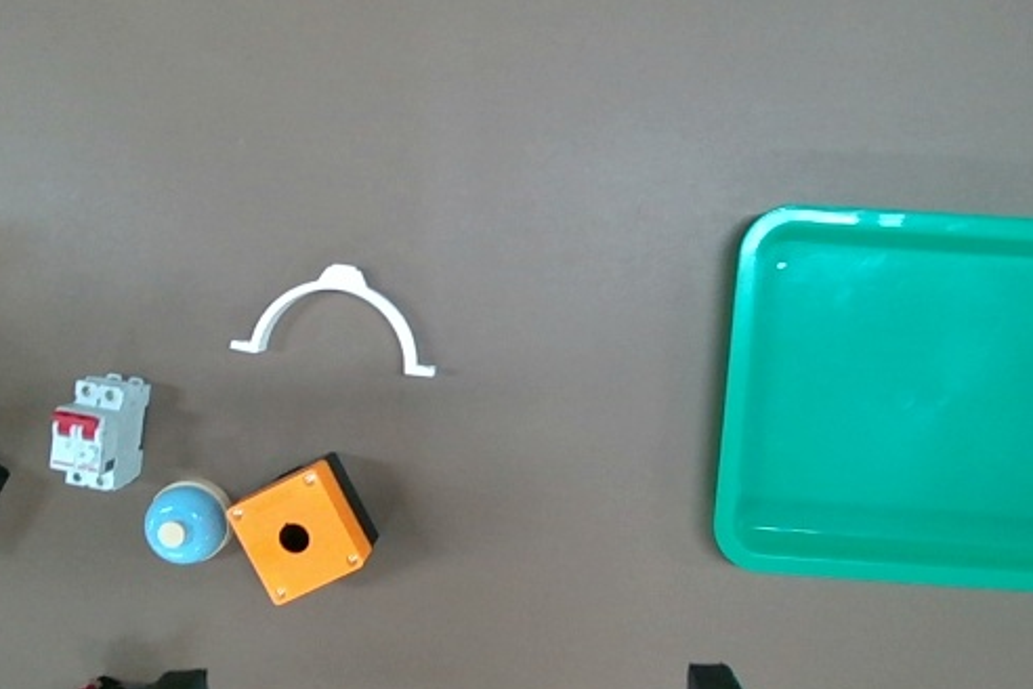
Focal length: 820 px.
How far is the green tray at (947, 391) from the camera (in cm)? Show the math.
True span ≈ 26.2 cm
Edge pixels: (939, 582), (961, 218)
Span in pixels = √((961 - 939)² + (582 - 218)²) = 365 px
Distance from the camera = focal length × true span / span in pixels = 820 × 26.2 / 365 = 58.9 cm
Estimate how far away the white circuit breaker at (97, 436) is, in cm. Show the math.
True span ≈ 8.1 cm
Edge pixels: (91, 489), (105, 376)
Span in pixels = √((105 - 91)² + (489 - 376)²) = 114 px
Distance from the camera = focal length × true span / span in pixels = 820 × 8.1 / 114 = 58.3 cm
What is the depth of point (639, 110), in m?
0.581
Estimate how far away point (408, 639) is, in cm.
64.1
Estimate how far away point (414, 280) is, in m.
0.604
